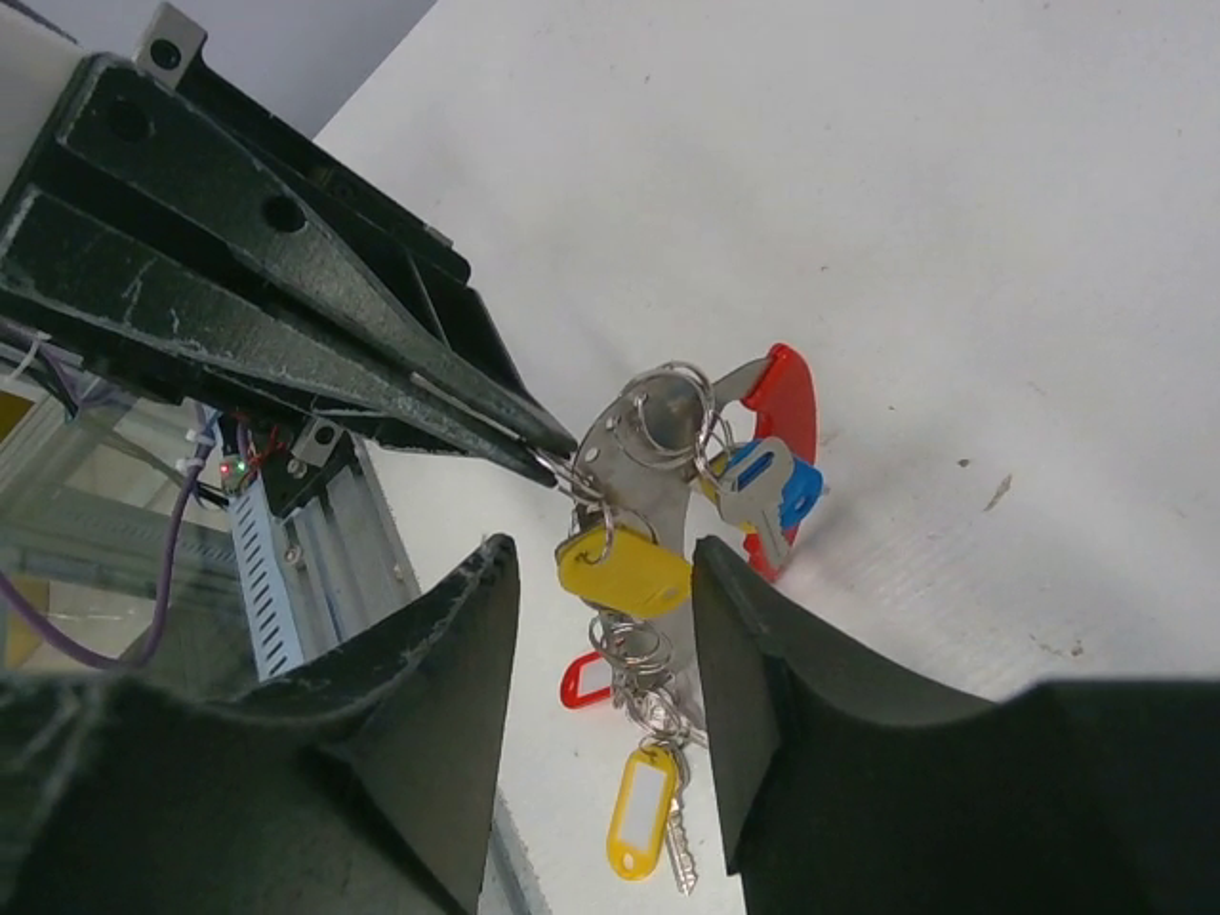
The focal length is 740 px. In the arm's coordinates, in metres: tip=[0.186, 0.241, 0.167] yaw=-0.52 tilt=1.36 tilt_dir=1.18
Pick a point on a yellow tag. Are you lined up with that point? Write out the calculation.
Yellow tag: at (650, 772)
Going straight down, the gripper lands at: (828, 665)
Error right in the picture ≈ -0.072 m
Error up in the picture ≈ -0.035 m
Picture right, in the arm's axes = (cos(yaw), sin(yaw)) = (cos(-0.52), sin(-0.52)) = (0.868, -0.497)
Picture up, in the arm's axes = (-sin(yaw), cos(yaw)) = (0.497, 0.868)
Move = error right × picture right + error up × picture up = -0.072 × (0.868, -0.497) + (-0.035) × (0.497, 0.868) = (-0.080, 0.005) m
Target = tip + move = (0.186, 0.241) + (-0.080, 0.005) = (0.106, 0.246) m
Distance to move = √((-0.080)² + 0.005²) = 0.080 m
Lined up (within 0.02 m)? 0.080 ≥ 0.02, so no
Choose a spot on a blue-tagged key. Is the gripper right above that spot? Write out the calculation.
Blue-tagged key: at (803, 490)
Going straight down, the gripper lands at: (828, 665)
Error right in the picture ≈ 0.022 m, ignoring height (the point only appears left of the landing spot because of the viewpoint)
Error up in the picture ≈ 0.034 m
Picture right, in the arm's axes = (cos(yaw), sin(yaw)) = (cos(-0.52), sin(-0.52)) = (0.868, -0.497)
Picture up, in the arm's axes = (-sin(yaw), cos(yaw)) = (0.497, 0.868)
Move = error right × picture right + error up × picture up = 0.022 × (0.868, -0.497) + 0.034 × (0.497, 0.868) = (0.036, 0.019) m
Target = tip + move = (0.186, 0.241) + (0.036, 0.019) = (0.222, 0.260) m
Distance to move = √(0.036² + 0.019²) = 0.041 m
Lined up (within 0.02 m)? 0.041 ≥ 0.02, so no
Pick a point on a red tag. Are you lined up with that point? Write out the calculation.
Red tag: at (586, 685)
Going straight down, the gripper lands at: (828, 665)
Error right in the picture ≈ -0.103 m
Error up in the picture ≈ 0.001 m
Picture right, in the arm's axes = (cos(yaw), sin(yaw)) = (cos(-0.52), sin(-0.52)) = (0.868, -0.497)
Picture up, in the arm's axes = (-sin(yaw), cos(yaw)) = (0.497, 0.868)
Move = error right × picture right + error up × picture up = -0.103 × (0.868, -0.497) + 0.001 × (0.497, 0.868) = (-0.089, 0.052) m
Target = tip + move = (0.186, 0.241) + (-0.089, 0.052) = (0.097, 0.293) m
Distance to move = √((-0.089)² + 0.052²) = 0.103 m
Lined up (within 0.02 m)? 0.103 ≥ 0.02, so no
